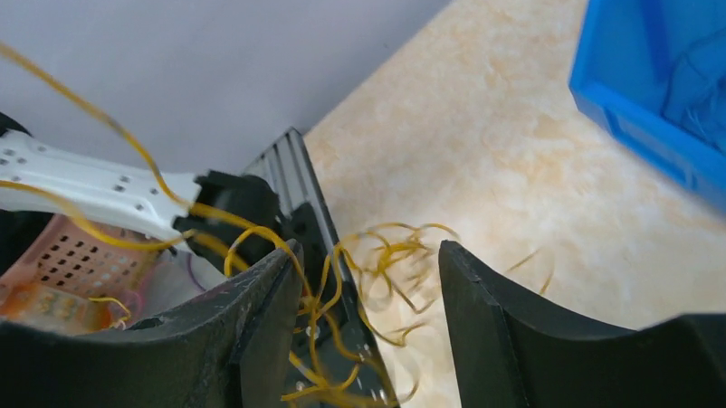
Tell me the along-axis distance from the gripper's tips to the blue bin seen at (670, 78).

0.186 meters.

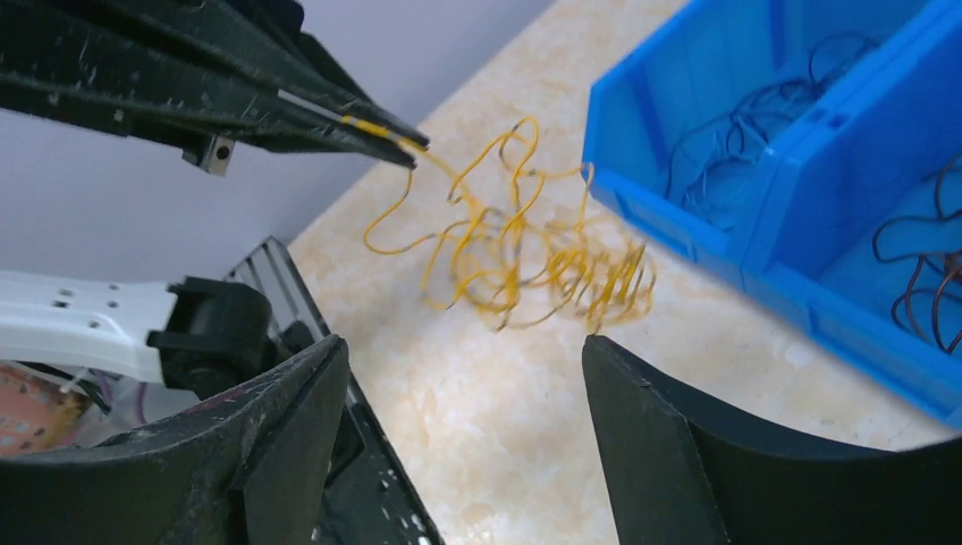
Tell me the along-axis distance from the gripper's tips to the blue three-compartment plastic bin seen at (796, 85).

0.296 meters.

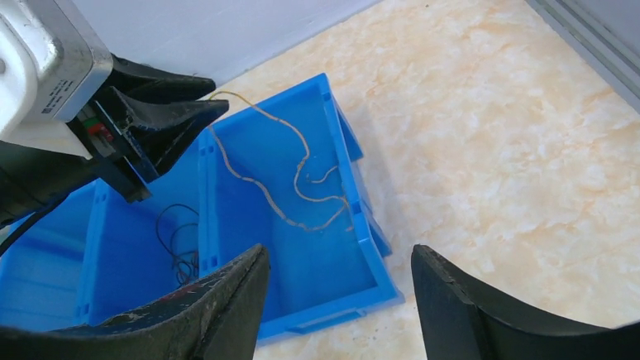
Tell me the along-axis distance from the gripper's tips to the blue three-compartment plastic bin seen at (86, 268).

0.110 meters.

